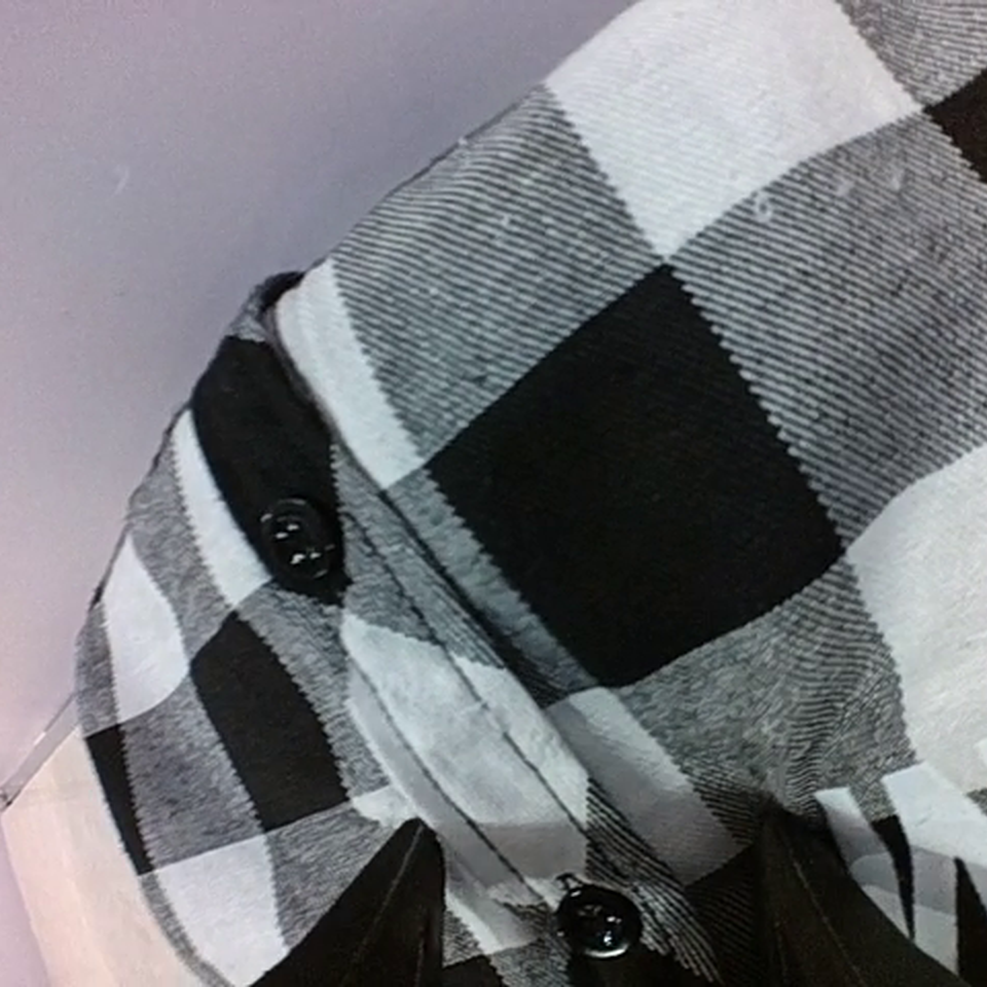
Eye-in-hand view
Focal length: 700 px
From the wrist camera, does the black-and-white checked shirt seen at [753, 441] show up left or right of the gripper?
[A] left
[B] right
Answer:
[B] right
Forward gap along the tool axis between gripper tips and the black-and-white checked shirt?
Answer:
0.8 centimetres
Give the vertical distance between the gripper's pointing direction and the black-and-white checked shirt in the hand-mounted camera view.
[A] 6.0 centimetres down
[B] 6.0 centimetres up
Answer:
[B] 6.0 centimetres up
